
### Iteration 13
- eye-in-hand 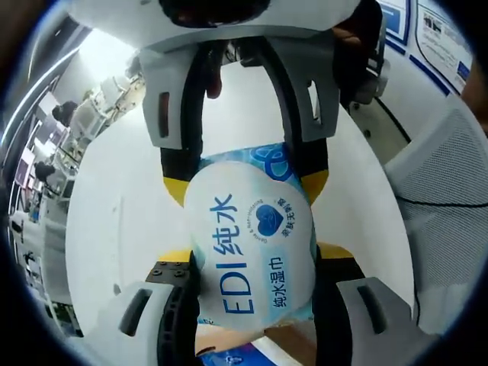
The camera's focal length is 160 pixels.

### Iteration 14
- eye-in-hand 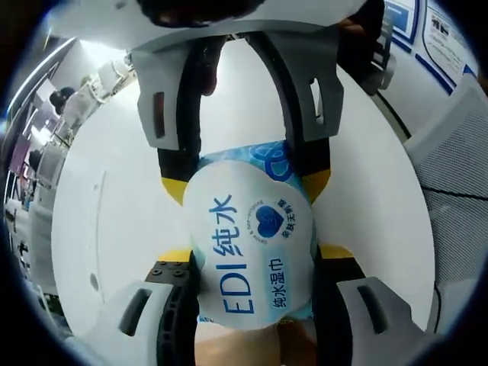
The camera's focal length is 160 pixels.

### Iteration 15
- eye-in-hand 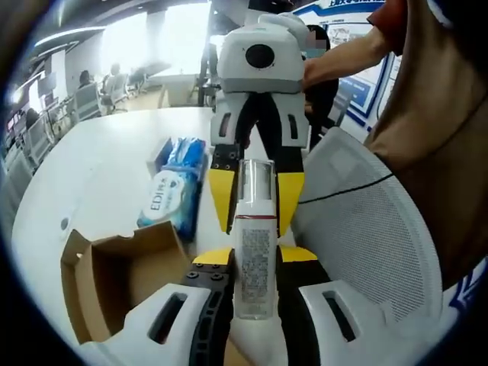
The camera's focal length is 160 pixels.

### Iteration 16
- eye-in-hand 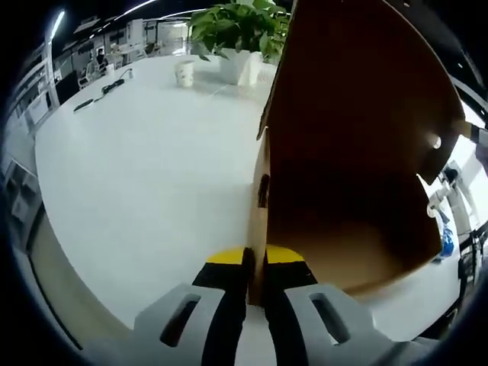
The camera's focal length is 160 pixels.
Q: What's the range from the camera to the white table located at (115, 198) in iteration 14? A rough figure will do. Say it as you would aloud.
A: two hundred nine millimetres
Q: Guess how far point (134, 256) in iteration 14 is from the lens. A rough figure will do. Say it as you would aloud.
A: one hundred sixty-three millimetres
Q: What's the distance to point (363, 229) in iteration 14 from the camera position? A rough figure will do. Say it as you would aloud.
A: one hundred forty millimetres
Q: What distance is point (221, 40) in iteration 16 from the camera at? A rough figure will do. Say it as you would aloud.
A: three hundred thirty millimetres
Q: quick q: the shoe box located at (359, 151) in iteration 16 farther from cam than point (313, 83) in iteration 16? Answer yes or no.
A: yes
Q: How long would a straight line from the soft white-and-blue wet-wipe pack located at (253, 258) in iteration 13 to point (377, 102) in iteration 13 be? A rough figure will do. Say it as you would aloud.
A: one thousand eight hundred ninety-eight millimetres
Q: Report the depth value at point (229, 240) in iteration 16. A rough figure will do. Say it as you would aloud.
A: one hundred seventy millimetres
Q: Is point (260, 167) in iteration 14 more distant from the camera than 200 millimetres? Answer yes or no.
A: no
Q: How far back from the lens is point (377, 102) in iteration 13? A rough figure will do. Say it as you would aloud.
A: one thousand one hundred sixty-three millimetres
